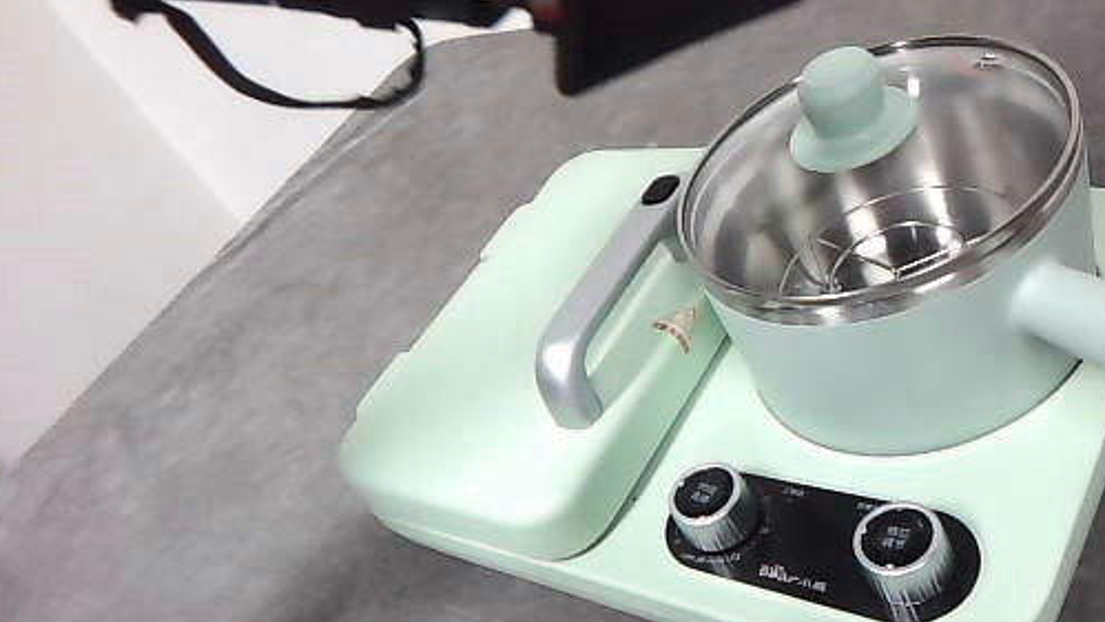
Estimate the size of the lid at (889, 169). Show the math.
Physical size ≈ 15.0 cm
Endpoints: (690, 252), (1075, 93)
Apparent size = sqrt((1075 - 690)^2 + (252 - 93)^2) = 417 px
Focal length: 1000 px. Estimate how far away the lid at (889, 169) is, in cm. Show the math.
Depth = focal length * physical size / apparent size = 1000 * 15.0 / 417 = 36.0 cm
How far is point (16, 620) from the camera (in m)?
0.69
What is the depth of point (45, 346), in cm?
149.0
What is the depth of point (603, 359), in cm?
45.0
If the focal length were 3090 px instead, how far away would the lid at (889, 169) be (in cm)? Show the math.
Depth = focal length * physical size / apparent size = 3090 * 15.0 / 417 = 111.2 cm
